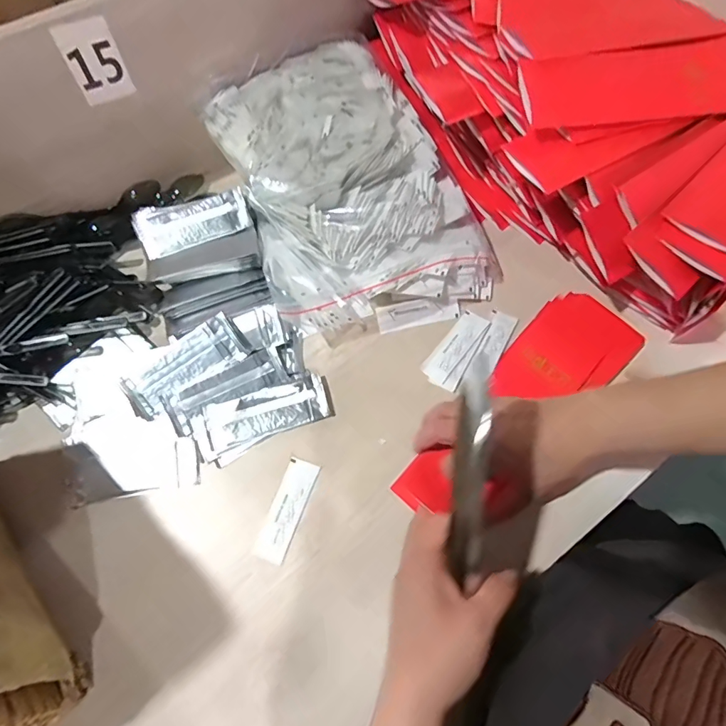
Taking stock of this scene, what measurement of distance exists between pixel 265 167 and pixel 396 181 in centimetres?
14.5

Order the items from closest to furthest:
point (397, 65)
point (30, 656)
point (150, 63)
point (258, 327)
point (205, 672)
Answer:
point (30, 656) → point (205, 672) → point (258, 327) → point (397, 65) → point (150, 63)

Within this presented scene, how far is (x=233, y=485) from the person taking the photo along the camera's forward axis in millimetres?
413

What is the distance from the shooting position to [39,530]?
39.6cm

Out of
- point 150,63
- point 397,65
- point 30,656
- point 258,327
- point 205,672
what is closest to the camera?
point 30,656

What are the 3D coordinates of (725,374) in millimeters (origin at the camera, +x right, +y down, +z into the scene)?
(270, 9, 315)

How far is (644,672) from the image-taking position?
0.706ft

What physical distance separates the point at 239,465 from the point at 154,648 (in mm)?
165

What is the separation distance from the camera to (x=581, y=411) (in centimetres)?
36.5

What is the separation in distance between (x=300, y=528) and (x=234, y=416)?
0.426 ft

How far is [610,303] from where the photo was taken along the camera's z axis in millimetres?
476

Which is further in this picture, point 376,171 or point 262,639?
point 376,171

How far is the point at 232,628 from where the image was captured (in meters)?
0.365

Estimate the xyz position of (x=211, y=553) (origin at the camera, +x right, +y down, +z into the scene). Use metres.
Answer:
(-0.140, 0.176, 0.392)

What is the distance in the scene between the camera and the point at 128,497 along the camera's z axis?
408 millimetres

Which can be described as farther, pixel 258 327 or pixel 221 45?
pixel 221 45

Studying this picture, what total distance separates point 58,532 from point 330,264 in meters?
0.372

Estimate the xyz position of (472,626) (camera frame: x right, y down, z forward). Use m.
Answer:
(0.069, 0.166, 0.268)

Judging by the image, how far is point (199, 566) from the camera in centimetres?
38.9

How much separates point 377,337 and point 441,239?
142 mm

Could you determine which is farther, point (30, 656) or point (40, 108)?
point (40, 108)

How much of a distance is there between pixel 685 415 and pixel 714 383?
30 mm

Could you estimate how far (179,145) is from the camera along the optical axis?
53.4cm
